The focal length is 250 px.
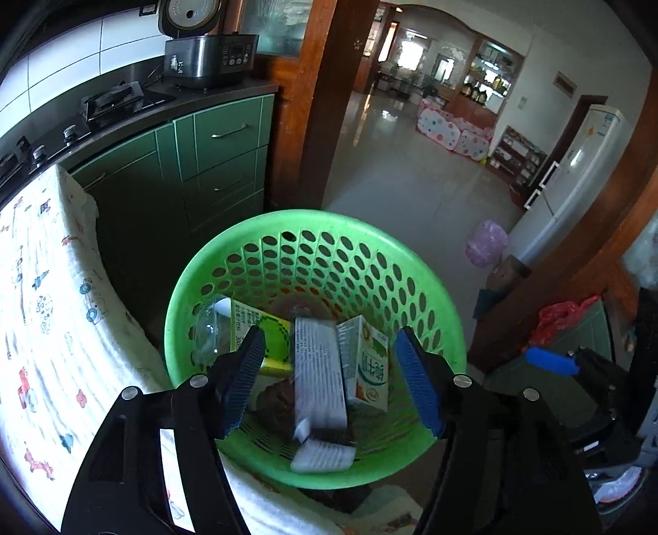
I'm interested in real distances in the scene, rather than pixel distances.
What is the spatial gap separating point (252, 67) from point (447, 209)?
177.4cm

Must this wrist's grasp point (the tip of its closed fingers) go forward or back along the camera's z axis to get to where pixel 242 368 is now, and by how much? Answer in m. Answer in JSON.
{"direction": "back", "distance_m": 0.045}

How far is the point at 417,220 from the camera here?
65.94 inches

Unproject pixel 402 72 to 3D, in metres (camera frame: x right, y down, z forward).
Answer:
(1.520, -4.110, 4.099)

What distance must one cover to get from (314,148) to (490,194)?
2.47 metres

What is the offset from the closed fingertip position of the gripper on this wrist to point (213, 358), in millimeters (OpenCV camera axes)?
(-91, 37, 43)

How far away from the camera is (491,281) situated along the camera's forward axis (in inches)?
54.46

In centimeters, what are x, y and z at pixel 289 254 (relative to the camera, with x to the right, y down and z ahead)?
(-5.1, -1.3, 30.8)

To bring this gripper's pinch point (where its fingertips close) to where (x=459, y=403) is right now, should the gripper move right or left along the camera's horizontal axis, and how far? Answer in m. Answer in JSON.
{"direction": "right", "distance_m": 0.041}

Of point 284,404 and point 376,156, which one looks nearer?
point 284,404

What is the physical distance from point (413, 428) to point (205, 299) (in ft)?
0.72

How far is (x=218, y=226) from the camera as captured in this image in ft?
3.03

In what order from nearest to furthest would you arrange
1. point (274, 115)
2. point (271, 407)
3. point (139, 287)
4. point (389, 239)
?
1. point (271, 407)
2. point (389, 239)
3. point (139, 287)
4. point (274, 115)

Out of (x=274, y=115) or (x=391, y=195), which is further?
(x=391, y=195)

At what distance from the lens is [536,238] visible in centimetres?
116.5

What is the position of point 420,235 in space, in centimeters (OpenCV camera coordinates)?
(58.1, -19.6, 157.2)

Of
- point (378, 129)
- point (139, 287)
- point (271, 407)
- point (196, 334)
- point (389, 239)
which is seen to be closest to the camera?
point (196, 334)

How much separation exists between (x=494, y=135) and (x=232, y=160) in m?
3.82

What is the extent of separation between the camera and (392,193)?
1827 mm

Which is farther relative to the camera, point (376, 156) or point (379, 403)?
point (376, 156)

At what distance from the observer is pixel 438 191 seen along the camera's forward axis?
2059 millimetres

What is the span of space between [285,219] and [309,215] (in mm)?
28

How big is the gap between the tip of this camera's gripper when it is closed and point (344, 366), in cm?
14.5

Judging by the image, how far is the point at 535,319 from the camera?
716mm

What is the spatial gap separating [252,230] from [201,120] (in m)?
0.56

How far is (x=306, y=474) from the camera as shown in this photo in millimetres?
123

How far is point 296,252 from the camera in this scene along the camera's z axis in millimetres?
311
